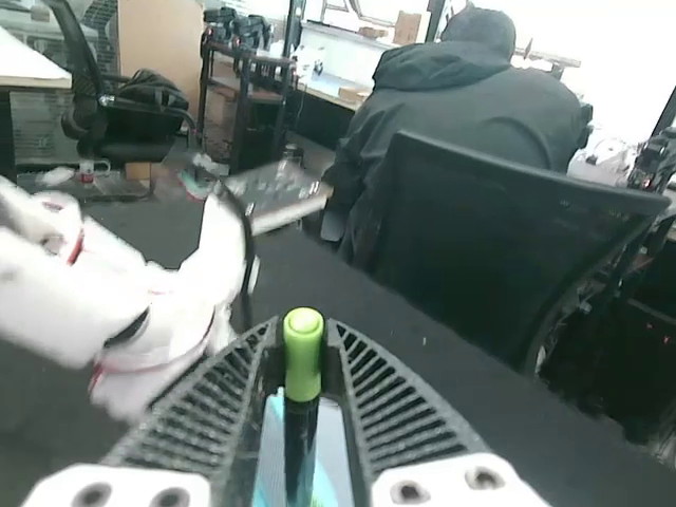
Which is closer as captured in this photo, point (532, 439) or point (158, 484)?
point (158, 484)

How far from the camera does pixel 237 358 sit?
109 mm

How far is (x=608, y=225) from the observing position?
645 millimetres

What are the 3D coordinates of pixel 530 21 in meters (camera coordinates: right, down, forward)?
(0.856, -0.979, 2.069)

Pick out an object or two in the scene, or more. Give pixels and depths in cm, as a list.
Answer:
- pen [303, 354]: 12.5 cm

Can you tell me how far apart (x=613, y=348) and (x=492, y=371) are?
3.811 feet

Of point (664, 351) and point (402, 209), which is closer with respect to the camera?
point (402, 209)

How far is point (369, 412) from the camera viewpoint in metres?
0.10

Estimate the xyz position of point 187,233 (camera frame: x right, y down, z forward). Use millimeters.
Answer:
(-193, -19, 637)

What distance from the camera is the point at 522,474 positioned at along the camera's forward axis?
0.40 meters

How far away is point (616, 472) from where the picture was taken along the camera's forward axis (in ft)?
1.36

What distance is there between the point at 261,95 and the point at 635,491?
2.07 meters

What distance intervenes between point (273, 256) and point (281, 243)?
4.1 cm

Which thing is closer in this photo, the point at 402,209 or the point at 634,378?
the point at 402,209

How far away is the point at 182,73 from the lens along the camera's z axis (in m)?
2.41

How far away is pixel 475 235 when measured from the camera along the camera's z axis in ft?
2.38

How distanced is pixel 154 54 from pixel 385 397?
255.1 cm

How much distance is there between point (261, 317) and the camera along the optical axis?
1.677ft
